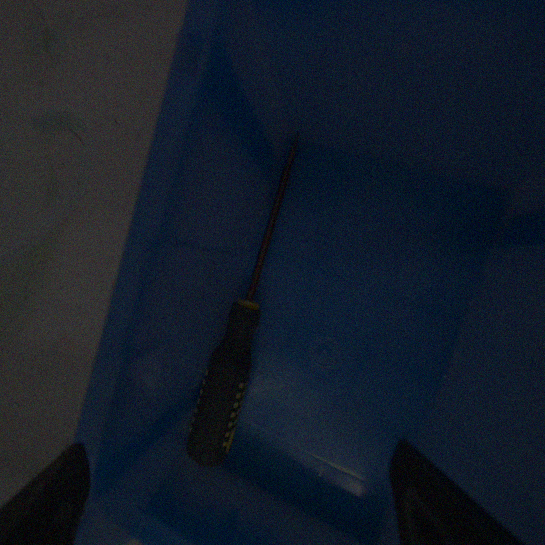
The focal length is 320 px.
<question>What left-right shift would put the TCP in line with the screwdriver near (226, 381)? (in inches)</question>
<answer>0.4 inches left</answer>
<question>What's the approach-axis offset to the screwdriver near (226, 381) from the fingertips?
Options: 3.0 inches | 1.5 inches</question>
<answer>3.0 inches</answer>
